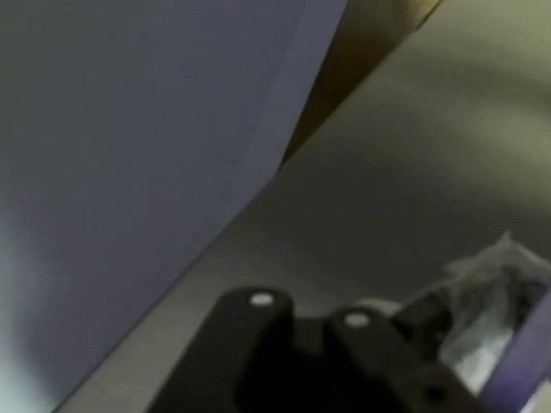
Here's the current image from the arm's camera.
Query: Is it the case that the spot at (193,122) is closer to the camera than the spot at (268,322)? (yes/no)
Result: No.
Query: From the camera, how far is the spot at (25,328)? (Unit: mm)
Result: Approximately 571 millimeters.
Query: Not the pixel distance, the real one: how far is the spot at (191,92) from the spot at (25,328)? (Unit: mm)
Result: Approximately 250 millimeters.
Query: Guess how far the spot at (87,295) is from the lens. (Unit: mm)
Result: Approximately 524 millimeters.
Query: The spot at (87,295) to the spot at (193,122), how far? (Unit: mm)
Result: Approximately 162 millimeters.
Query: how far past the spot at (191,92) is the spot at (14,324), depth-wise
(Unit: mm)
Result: Approximately 129 millimeters.
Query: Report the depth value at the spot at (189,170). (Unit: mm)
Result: Approximately 460 millimeters.
